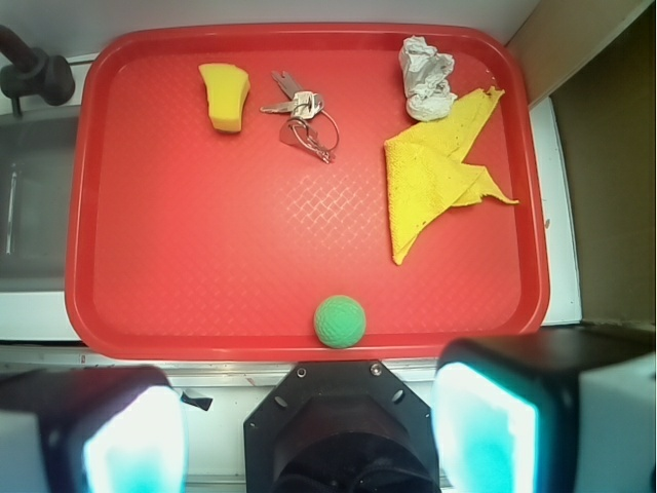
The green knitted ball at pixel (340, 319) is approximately 39 mm in width.
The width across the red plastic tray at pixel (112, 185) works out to 410 mm.
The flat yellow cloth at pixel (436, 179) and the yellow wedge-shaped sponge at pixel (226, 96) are 194 mm apart.
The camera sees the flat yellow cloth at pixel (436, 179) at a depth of 286 mm.
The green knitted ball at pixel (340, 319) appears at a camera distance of 254 mm.
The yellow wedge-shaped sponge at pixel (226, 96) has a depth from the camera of 287 mm.
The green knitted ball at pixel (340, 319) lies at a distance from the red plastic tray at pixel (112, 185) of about 233 mm.
